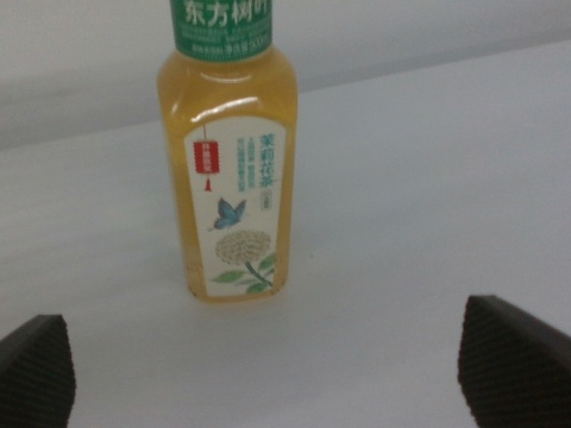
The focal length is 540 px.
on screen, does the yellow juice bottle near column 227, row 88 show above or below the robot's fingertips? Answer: Above.
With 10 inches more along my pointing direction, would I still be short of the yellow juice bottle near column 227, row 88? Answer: No.
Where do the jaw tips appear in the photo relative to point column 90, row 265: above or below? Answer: Below.
